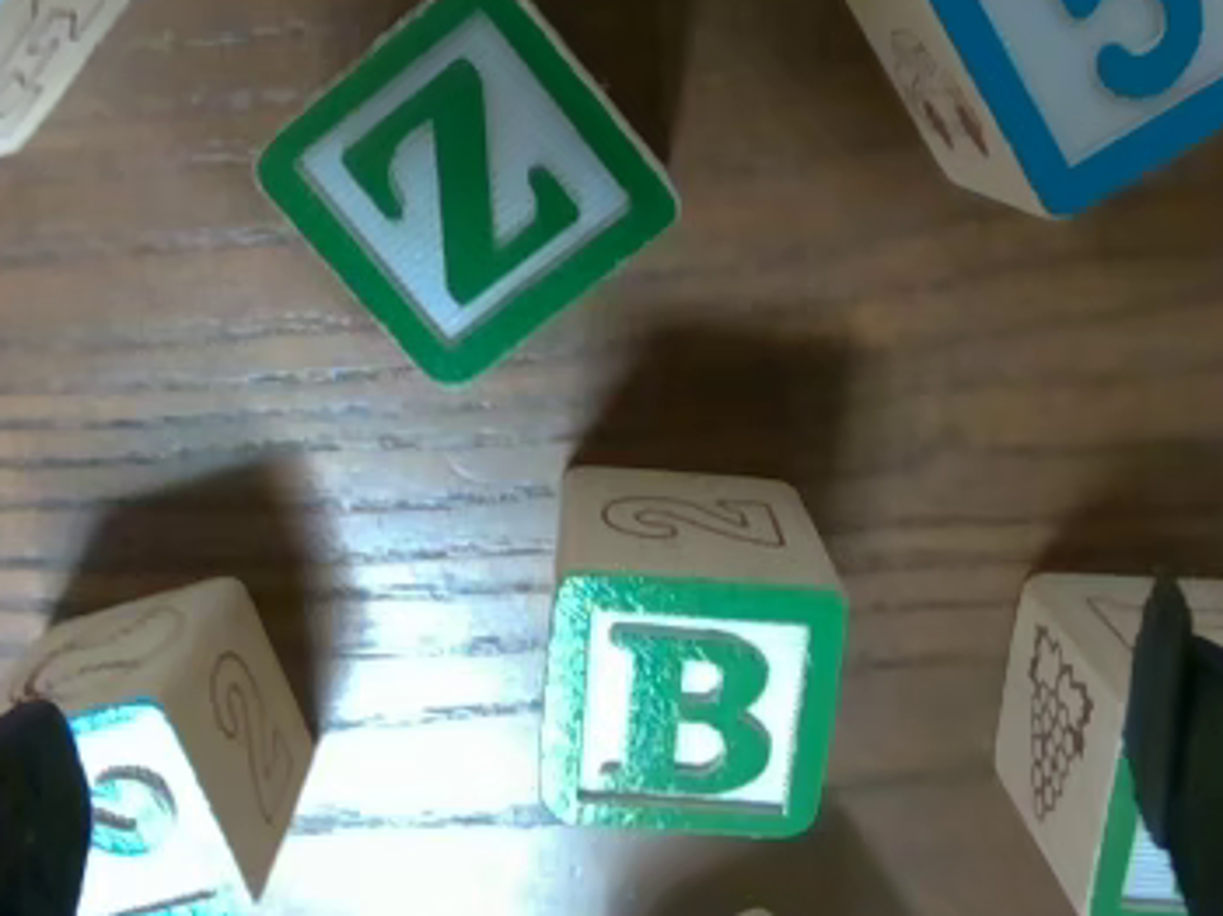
In a left-right mirrored copy of the photo, which side of the pale block located at column 1084, row 1 is the green-edged block located at column 462, row 176 on, right or left? -> right
If the pale block located at column 1084, row 1 should be pushed toward the green-edged block located at column 462, row 176, do the fingers go on its right or left side in the camera image? -> right
With scissors working down from the picture's top, which of the pale block located at column 1084, row 1 or the green-edged block located at column 462, row 176 do they reach first? -> the pale block
